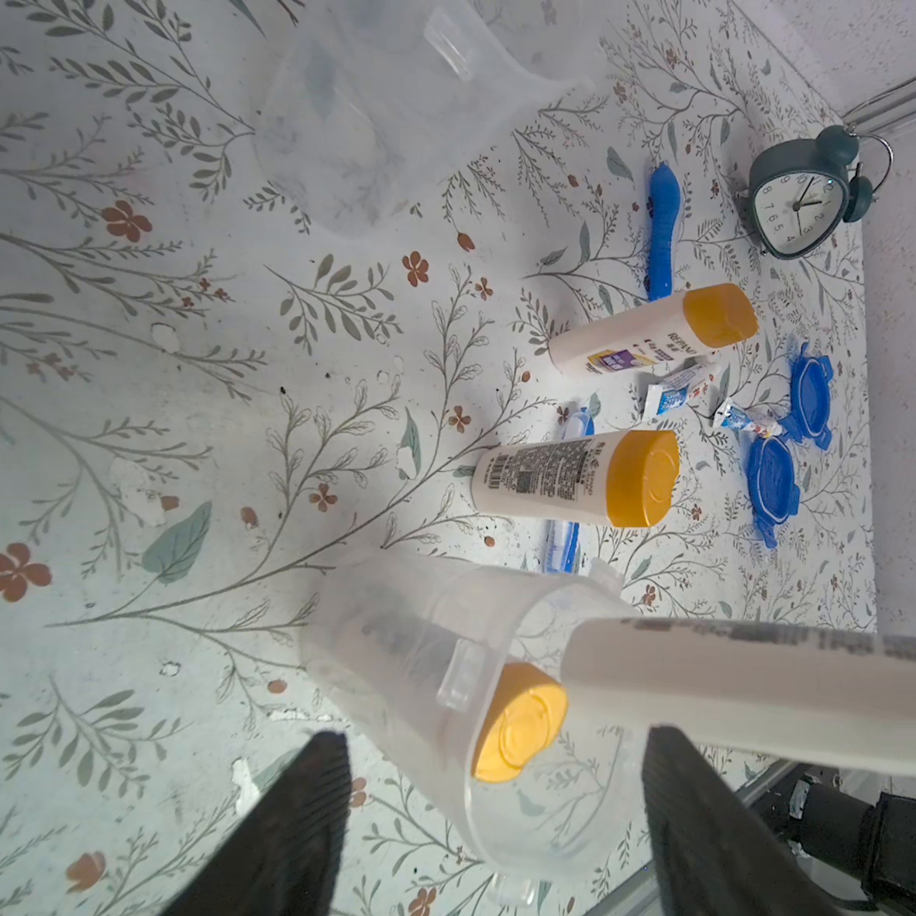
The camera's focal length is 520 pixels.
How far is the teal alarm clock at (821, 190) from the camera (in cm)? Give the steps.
Physical span ≈ 8.7 cm
Edge pixels: (788, 140), (842, 222)
Span in the image = √((842 - 788)² + (222 - 140)²) = 98 px
Distance = focal length × physical span / span in the image = 520 × 8.7 / 98 = 46.2 cm
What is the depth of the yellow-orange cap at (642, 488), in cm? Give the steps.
Physical span ≈ 3.7 cm
Edge pixels: (642, 430), (642, 527)
Span in the image = 527 - 430 = 97 px
Distance = focal length × physical span / span in the image = 520 × 3.7 / 97 = 19.8 cm
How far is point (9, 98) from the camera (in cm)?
17.7
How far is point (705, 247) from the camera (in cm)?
43.7
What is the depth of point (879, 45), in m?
0.62
